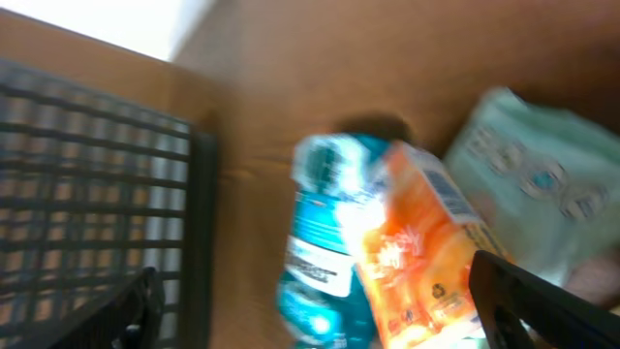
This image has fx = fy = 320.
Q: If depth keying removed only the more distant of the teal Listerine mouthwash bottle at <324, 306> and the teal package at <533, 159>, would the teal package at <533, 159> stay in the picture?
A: yes
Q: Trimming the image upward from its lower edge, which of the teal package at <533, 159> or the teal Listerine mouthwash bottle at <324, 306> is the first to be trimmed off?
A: the teal Listerine mouthwash bottle
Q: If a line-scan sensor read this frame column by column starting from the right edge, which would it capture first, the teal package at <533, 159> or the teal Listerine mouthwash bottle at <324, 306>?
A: the teal package
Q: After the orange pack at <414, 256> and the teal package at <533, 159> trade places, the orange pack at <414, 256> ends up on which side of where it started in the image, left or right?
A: right
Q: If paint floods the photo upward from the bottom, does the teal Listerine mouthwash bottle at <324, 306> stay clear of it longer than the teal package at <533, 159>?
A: no
